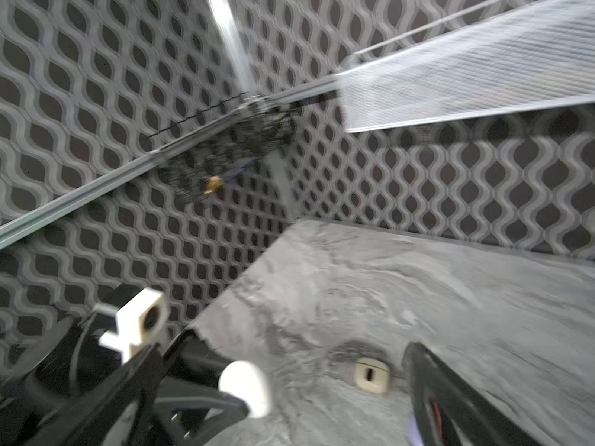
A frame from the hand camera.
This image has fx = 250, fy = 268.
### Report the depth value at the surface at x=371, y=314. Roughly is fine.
Roughly 21 inches from the viewpoint.

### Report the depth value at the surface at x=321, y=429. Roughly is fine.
Roughly 15 inches from the viewpoint.

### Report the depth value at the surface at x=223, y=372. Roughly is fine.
Roughly 8 inches from the viewpoint.

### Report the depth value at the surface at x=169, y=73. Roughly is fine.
Roughly 24 inches from the viewpoint.

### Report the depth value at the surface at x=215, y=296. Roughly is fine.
Roughly 31 inches from the viewpoint.

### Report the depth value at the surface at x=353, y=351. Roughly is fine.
Roughly 19 inches from the viewpoint.

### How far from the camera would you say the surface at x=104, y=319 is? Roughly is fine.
About 8 inches.

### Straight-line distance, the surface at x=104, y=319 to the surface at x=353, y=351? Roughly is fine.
Estimated: 16 inches.

